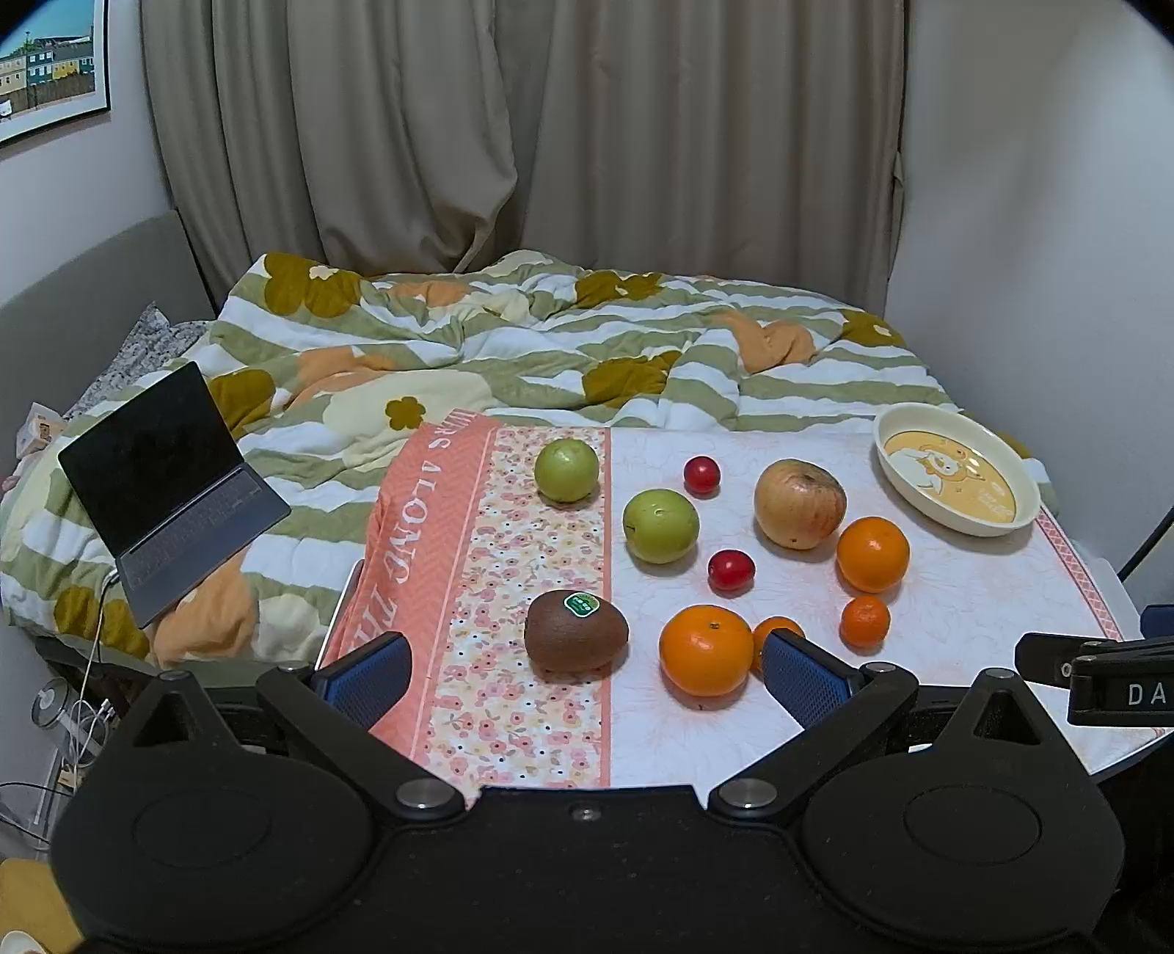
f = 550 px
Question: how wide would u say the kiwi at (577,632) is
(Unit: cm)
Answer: About 6.3 cm

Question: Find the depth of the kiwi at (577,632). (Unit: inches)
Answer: About 12.3 in

